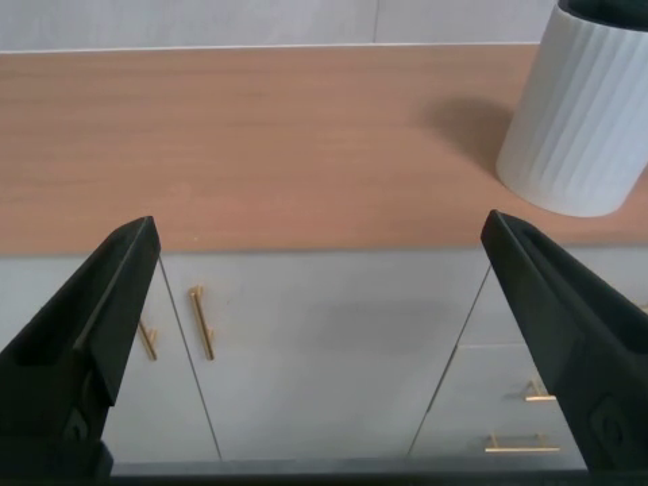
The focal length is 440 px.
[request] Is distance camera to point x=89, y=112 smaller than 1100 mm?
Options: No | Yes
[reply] Yes
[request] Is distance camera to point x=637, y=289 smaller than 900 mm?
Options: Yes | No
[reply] Yes
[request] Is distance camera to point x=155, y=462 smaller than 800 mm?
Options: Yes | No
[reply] No
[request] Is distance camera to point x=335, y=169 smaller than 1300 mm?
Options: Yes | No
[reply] Yes
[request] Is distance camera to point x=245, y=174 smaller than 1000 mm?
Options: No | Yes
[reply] Yes
